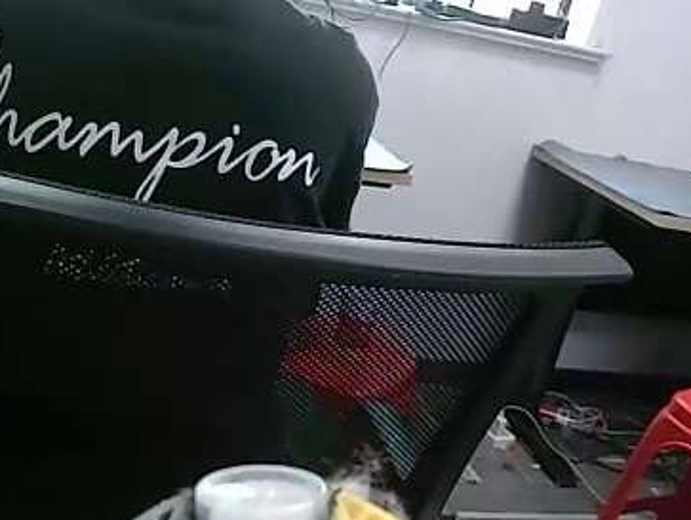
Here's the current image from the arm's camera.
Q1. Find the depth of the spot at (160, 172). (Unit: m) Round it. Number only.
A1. 0.63

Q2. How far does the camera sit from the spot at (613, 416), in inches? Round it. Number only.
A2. 85

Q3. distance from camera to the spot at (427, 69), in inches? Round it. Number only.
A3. 79

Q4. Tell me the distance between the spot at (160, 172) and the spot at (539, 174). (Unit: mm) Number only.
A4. 1616

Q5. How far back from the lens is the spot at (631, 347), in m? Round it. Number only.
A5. 2.22

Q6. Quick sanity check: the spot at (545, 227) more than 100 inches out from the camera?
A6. nope

